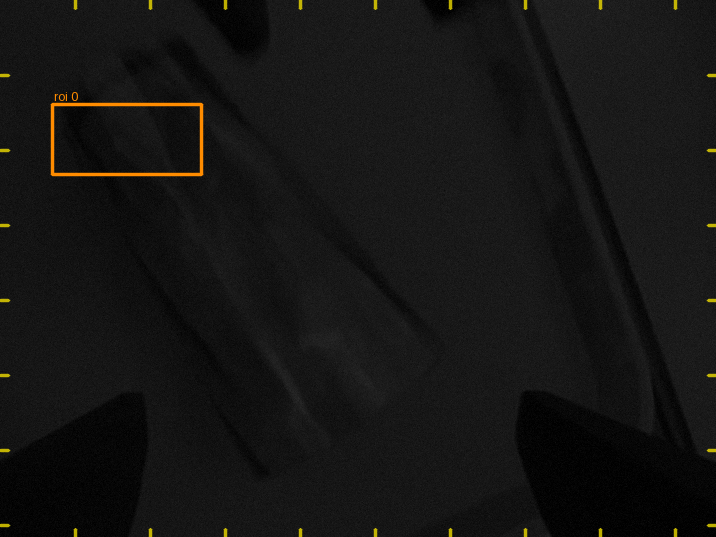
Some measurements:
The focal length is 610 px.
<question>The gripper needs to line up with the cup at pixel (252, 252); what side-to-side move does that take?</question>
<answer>My estimate is 1.7 cm left.</answer>
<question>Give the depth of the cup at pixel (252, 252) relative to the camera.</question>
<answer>Around 19.7 cm.</answer>
